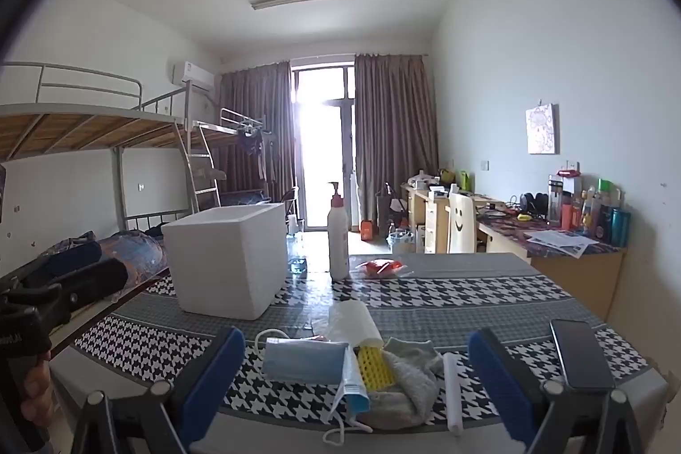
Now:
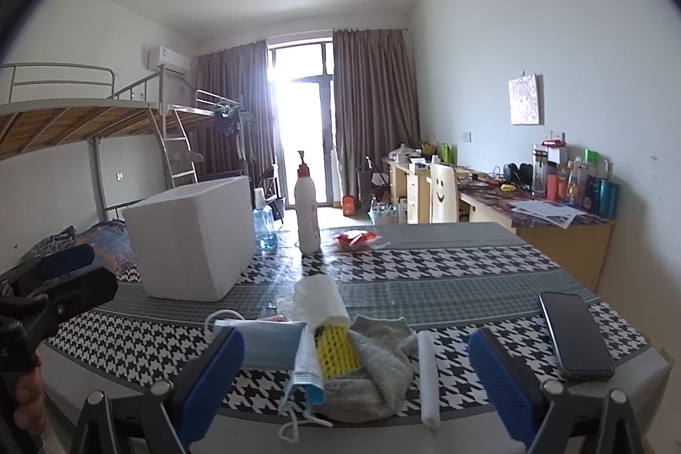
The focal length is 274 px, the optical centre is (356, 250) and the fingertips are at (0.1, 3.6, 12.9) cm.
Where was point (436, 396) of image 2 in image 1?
[459, 408]
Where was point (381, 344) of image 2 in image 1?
[412, 364]
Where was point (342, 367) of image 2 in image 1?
[378, 382]
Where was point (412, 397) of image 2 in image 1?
[438, 409]
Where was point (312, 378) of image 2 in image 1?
[360, 389]
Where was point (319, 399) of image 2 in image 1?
[365, 408]
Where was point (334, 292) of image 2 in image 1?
[367, 317]
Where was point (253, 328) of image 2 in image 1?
[302, 346]
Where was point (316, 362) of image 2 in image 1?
[360, 377]
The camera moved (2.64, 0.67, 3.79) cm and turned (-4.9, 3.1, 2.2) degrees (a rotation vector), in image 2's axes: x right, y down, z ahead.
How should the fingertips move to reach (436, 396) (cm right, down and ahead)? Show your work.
Match in image 1: (459, 408)
Lens distortion: too large to triangulate
Depth by eye ≈ 19.9 cm
Right of the camera ≈ 6.7 cm
Down from the camera ≈ 12.2 cm
From the fingertips = (right, down, depth) − fingertips = (6.7, 12.2, 19.9) − (0.1, 3.6, 12.9) = (6.6, 8.6, 7.0) cm
Would closing now pinch that exact spot? no
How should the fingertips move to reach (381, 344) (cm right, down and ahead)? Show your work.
Match in image 1: (412, 364)
Lens distortion: too large to triangulate
Depth by eye ≈ 25.2 cm
Right of the camera ≈ 2.4 cm
Down from the camera ≈ 9.1 cm
From the fingertips = (right, down, depth) − fingertips = (2.4, 9.1, 25.2) − (0.1, 3.6, 12.9) = (2.3, 5.5, 12.3) cm
Would closing now pinch that exact spot? no
